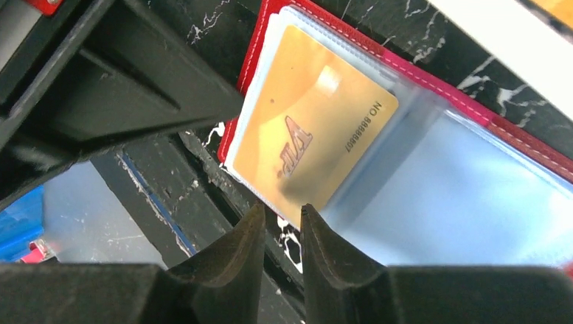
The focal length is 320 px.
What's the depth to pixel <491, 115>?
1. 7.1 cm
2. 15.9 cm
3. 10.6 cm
3
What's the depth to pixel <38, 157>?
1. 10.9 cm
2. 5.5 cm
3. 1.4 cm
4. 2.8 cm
1
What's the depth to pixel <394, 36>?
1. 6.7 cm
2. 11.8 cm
2
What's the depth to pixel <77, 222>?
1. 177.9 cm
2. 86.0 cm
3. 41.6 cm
3
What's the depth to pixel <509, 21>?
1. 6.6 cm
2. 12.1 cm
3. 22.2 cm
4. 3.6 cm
1
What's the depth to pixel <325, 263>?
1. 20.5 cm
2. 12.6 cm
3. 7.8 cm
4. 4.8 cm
3
